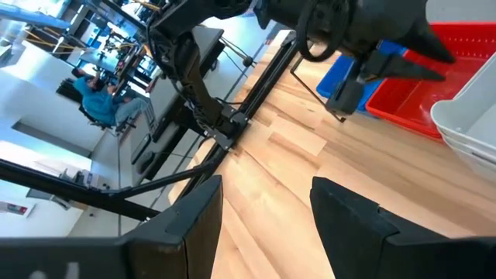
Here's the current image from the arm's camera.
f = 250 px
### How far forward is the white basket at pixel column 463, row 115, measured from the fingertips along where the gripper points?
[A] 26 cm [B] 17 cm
B

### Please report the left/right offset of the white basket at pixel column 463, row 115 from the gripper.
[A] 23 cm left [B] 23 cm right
B

